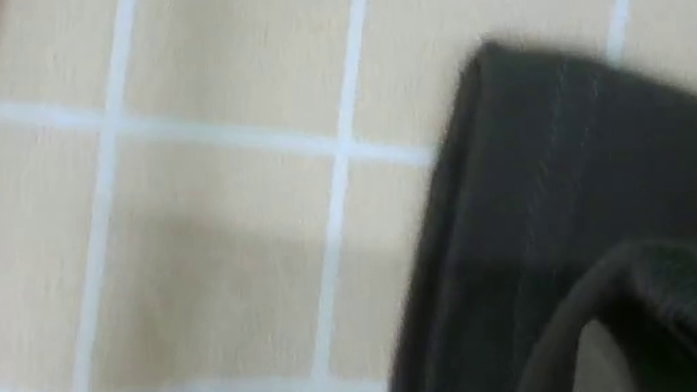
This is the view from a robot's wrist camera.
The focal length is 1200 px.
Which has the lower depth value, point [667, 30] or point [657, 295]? point [657, 295]
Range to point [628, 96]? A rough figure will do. roughly 21 centimetres
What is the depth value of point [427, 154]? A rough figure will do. roughly 20 centimetres
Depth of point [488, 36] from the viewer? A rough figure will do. roughly 21 centimetres
